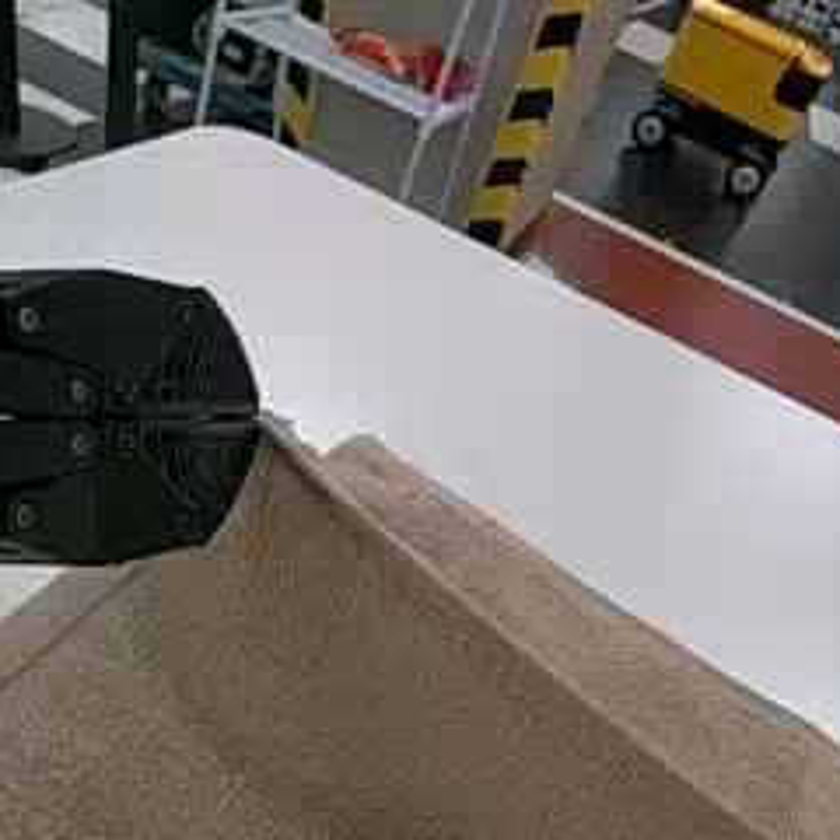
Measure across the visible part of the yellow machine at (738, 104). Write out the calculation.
Physical span ≈ 72.4 cm
Endpoints: (662, 66), (796, 134)
Apparent span = √((796 - 662)² + (134 - 66)²) = 150 px
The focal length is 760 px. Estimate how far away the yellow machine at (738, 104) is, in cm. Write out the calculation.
Distance from the camera = focal length × physical span / apparent span = 760 × 72.4 / 150 = 366.8 cm
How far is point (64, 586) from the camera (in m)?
0.233
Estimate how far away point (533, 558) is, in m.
0.310
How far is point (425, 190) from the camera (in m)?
2.118
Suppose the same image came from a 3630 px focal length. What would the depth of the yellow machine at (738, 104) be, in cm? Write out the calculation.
Distance from the camera = focal length × physical span / apparent span = 3630 × 72.4 / 150 = 1752.1 cm
